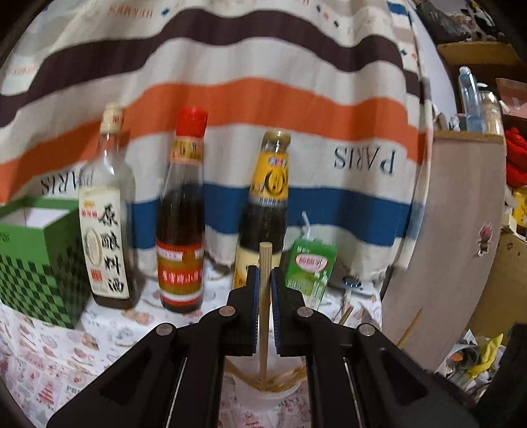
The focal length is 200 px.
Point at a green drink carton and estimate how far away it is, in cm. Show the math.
Position in the image: (312, 262)
Endpoints: (288, 266), (329, 278)
Span in pixels = √((329 - 288)² + (278 - 266)²) = 43 px
Physical span ≈ 6.2 cm
Distance from the camera = focal length · physical span / span in pixels = 200 · 6.2 / 43 = 28.8 cm
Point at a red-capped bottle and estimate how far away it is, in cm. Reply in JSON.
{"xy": [180, 230], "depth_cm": 21.4}
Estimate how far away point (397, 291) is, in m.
0.314
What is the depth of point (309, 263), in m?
0.279
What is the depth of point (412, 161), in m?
0.268
